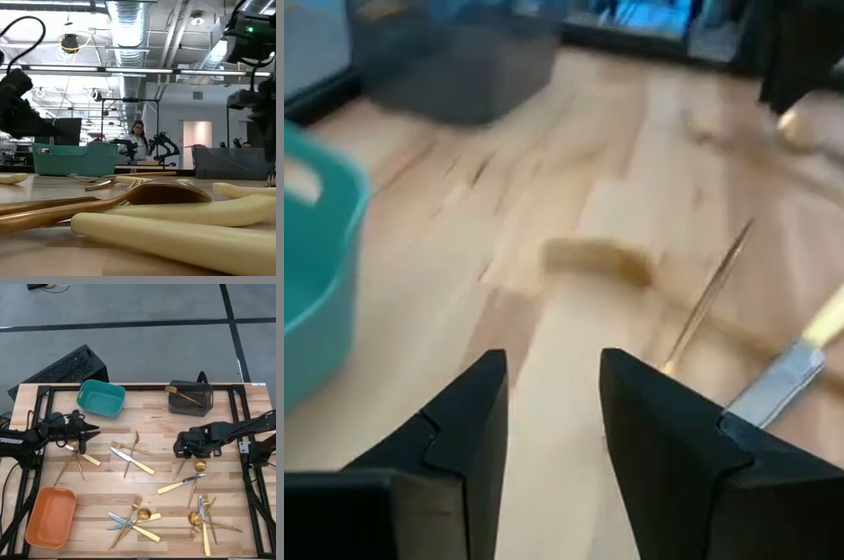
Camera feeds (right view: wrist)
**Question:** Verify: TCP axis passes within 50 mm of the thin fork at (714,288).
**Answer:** Nope

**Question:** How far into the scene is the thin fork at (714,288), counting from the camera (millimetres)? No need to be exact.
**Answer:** 276 mm

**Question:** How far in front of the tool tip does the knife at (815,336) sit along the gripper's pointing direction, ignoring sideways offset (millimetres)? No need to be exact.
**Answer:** 117 mm

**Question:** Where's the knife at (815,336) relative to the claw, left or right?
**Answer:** Right

